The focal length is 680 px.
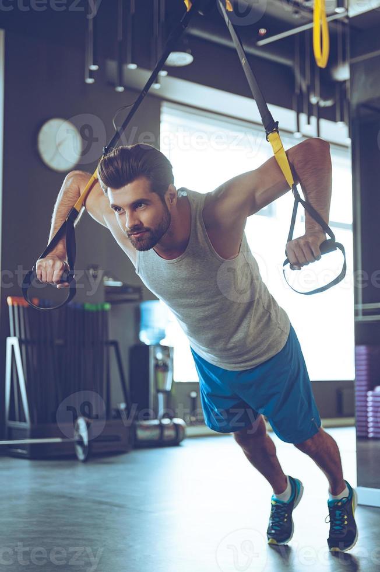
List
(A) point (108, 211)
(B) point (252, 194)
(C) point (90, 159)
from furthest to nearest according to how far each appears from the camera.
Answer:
(C) point (90, 159), (A) point (108, 211), (B) point (252, 194)

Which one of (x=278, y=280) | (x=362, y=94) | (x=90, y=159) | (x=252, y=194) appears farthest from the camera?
(x=278, y=280)

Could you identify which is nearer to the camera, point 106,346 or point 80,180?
point 80,180

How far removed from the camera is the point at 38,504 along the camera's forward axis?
3.08 metres

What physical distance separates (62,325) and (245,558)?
3639 millimetres

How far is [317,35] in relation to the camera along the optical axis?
6.35 ft

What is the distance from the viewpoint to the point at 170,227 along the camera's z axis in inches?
72.3

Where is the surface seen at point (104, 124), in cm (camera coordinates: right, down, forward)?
(-79, -149, 624)

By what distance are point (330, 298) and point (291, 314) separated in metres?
0.73

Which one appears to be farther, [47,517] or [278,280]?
[278,280]

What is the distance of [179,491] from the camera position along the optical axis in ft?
11.4

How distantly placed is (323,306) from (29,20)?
15.6 feet

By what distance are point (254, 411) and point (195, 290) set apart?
525 mm

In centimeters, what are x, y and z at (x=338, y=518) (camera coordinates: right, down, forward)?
(49, 77, 226)

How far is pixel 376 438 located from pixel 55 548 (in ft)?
5.00

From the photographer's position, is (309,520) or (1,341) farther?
(1,341)

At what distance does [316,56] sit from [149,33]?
4631mm

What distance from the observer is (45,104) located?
19.3 ft

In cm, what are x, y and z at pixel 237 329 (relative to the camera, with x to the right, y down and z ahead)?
(14, 13, 204)

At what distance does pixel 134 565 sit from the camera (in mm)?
2039

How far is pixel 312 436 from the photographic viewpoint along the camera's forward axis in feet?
7.16

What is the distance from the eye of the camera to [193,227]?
6.17 feet

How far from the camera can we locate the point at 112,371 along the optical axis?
244 inches
